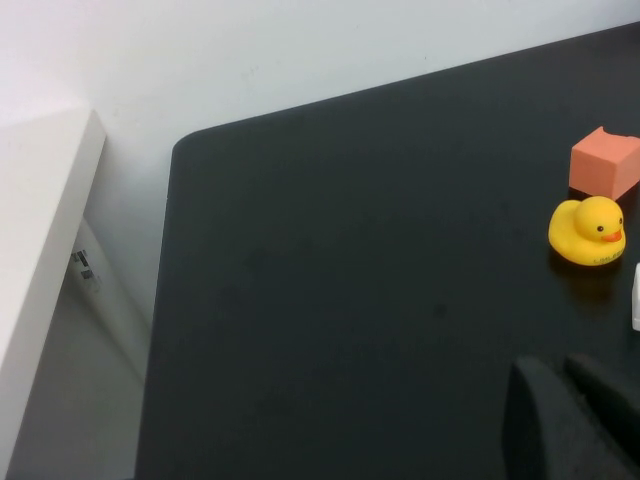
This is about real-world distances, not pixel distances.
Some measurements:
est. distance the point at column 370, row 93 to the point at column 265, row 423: 43.6 cm
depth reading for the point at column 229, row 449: 37.4 cm
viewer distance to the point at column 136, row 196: 77.2 cm
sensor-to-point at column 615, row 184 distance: 47.0 cm
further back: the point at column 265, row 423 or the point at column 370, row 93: the point at column 370, row 93
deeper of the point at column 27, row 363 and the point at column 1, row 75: the point at column 1, row 75
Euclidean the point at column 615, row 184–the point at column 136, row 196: 55.0 cm
